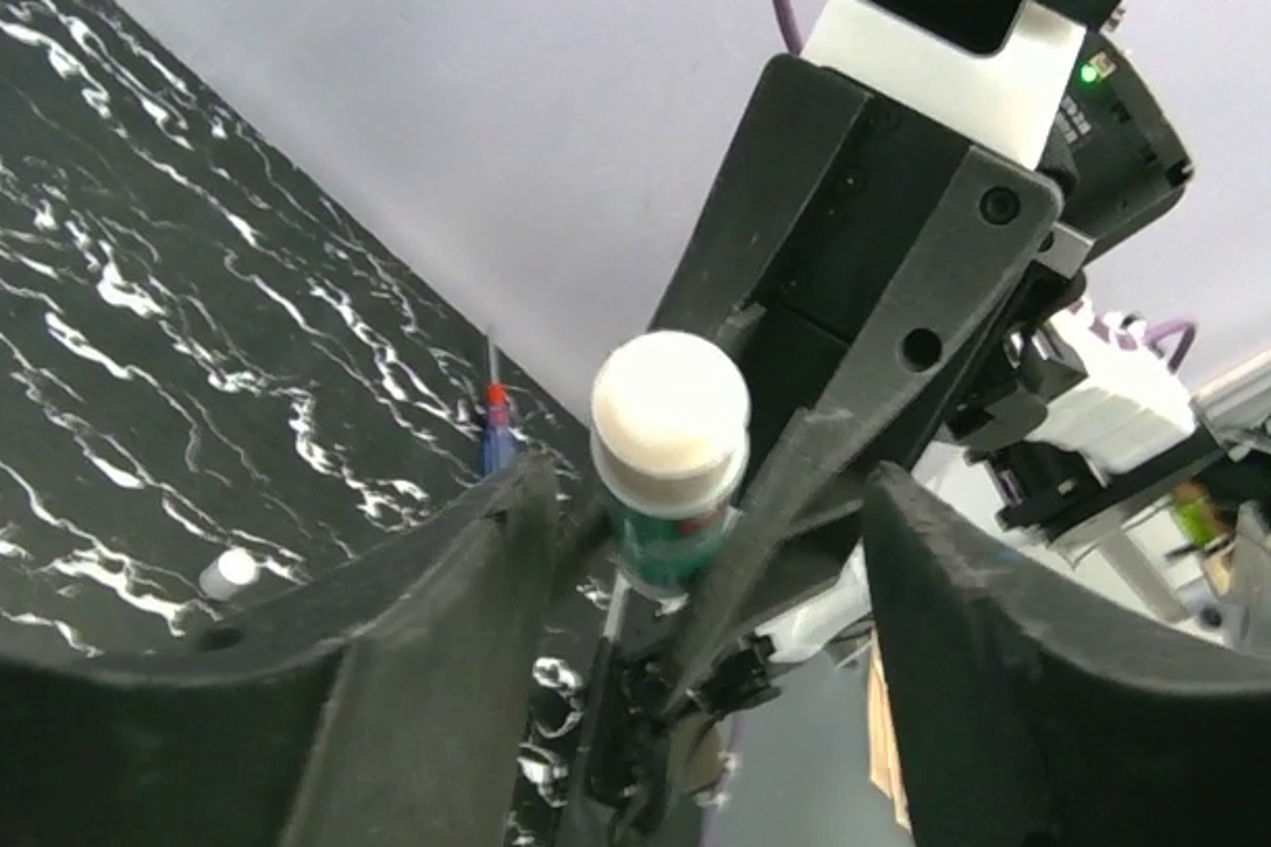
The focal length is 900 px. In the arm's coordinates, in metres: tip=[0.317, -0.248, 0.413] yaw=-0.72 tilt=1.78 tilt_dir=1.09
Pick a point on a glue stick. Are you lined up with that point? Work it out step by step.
Glue stick: pixel (670, 408)
Going straight down, the gripper lands at: (615, 529)
Gap right in the picture: about -0.028 m, ignoring height (the point only appears right of the landing spot because of the viewpoint)
Gap up in the picture: about -0.034 m, ignoring height (the point only appears above the landing spot because of the viewpoint)
Picture right, in the arm's axes = (cos(yaw), sin(yaw)) = (cos(-0.72), sin(-0.72)) = (0.752, -0.659)
Picture up, in the arm's axes = (-sin(yaw), cos(yaw)) = (0.659, 0.752)
Move = gap right * picture right + gap up * picture up = -0.028 * (0.752, -0.659) + (-0.034) * (0.659, 0.752) = (-0.043, -0.007) m
New position = tip + move = (0.317, -0.248) + (-0.043, -0.007) = (0.274, -0.255) m
Distance to move = sqrt((-0.043)^2 + (-0.007)^2) = 0.044 m
Lined up (within 0.02 m)? 0.044 >= 0.02, so no
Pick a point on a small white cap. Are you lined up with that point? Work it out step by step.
Small white cap: pixel (229, 575)
Going straight down, the gripper lands at: (615, 529)
Gap right in the picture: about 0.019 m, ignoring height (the point only appears left of the landing spot because of the viewpoint)
Gap up in the picture: about 0.233 m, ignoring height (the point only appears below the landing spot because of the viewpoint)
Picture right, in the arm's axes = (cos(yaw), sin(yaw)) = (cos(-0.72), sin(-0.72)) = (0.752, -0.659)
Picture up, in the arm's axes = (-sin(yaw), cos(yaw)) = (0.659, 0.752)
Move = gap right * picture right + gap up * picture up = 0.019 * (0.752, -0.659) + 0.233 * (0.659, 0.752) = (0.168, 0.163) m
New position = tip + move = (0.317, -0.248) + (0.168, 0.163) = (0.485, -0.085) m
Distance to move = sqrt(0.168^2 + 0.163^2) = 0.234 m
Lined up (within 0.02 m)? 0.234 >= 0.02, so no
